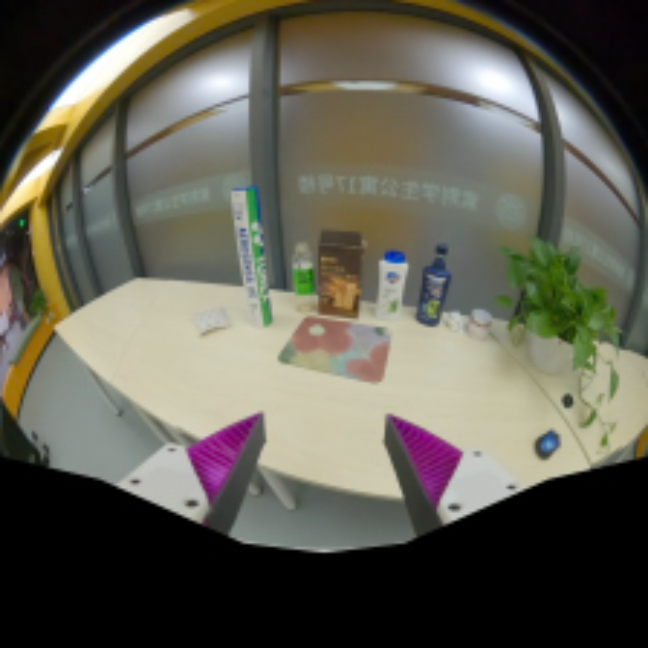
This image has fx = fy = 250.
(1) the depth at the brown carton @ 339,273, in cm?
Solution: 67.1cm.
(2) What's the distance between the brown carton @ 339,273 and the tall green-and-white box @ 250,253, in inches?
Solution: 9.5in.
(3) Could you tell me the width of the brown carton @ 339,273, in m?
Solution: 0.110m.
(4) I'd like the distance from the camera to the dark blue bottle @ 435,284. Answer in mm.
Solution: 630mm.
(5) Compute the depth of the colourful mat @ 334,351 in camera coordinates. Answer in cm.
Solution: 62.5cm.
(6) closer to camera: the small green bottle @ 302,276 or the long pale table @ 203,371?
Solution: The long pale table.
